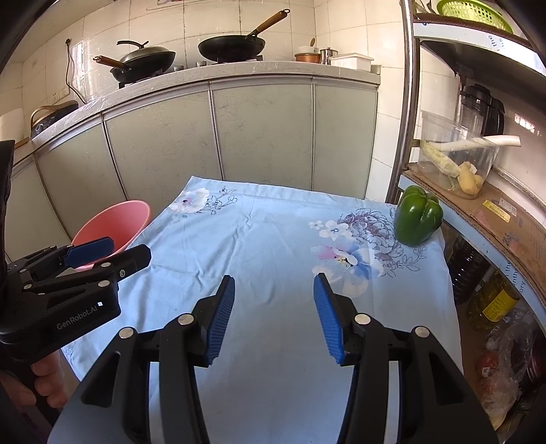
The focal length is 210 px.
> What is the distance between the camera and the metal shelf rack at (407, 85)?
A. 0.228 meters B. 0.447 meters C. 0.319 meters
C. 0.319 meters
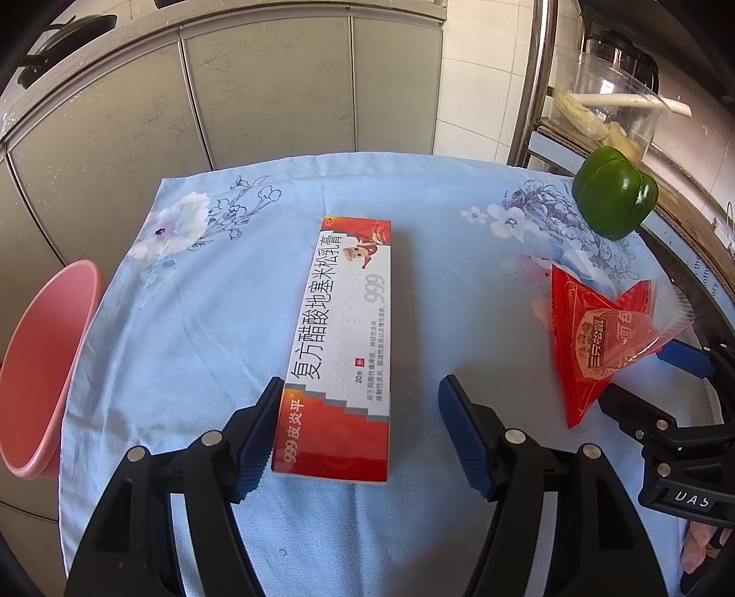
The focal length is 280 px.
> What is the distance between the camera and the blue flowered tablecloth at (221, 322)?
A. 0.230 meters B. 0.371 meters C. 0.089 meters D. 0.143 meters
D. 0.143 meters
